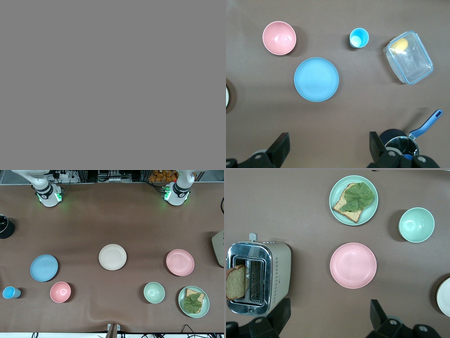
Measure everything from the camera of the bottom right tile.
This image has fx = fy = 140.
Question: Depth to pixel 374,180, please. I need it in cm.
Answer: Roughly 56cm.

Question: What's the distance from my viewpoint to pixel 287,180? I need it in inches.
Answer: Roughly 23in.

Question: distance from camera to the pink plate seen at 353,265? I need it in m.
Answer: Roughly 0.60m.

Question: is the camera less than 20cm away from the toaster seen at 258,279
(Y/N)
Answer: N.

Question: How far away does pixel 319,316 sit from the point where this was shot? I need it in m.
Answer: Roughly 0.63m.

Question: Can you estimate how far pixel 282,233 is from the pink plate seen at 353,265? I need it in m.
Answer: Roughly 0.35m.

